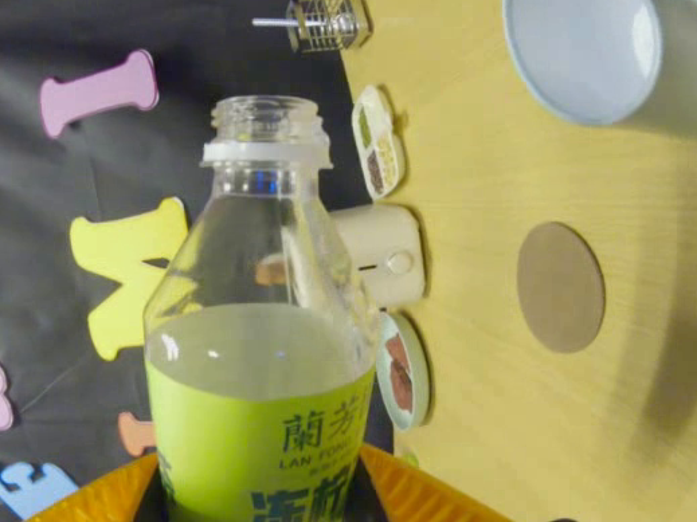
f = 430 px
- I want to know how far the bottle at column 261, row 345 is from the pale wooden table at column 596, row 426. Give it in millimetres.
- 319 millimetres
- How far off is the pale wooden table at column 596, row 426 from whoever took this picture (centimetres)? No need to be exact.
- 28 centimetres
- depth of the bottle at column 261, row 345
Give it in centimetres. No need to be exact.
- 9 centimetres
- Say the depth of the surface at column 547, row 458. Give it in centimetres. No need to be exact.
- 35 centimetres
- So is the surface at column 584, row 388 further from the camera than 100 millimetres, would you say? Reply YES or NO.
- YES
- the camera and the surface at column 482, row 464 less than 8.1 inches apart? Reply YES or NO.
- NO
